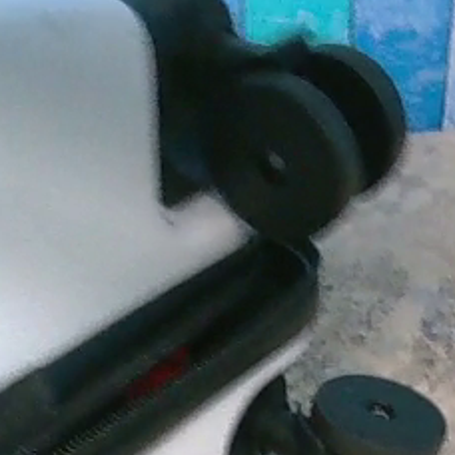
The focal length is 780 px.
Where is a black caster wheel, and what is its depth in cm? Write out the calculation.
Location: (286, 168)
Edges: (224, 106), (344, 208)
Span in the image = sqrt((344 - 224)**2 + (208 - 106)**2) = 157 px
Physical span ~ 5.1 cm
Distance from the camera = focal length * physical span / span in the image = 780 * 5.1 / 157 = 25.3 cm
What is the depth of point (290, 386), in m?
0.407
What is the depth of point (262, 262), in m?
0.294
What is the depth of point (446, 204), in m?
0.592
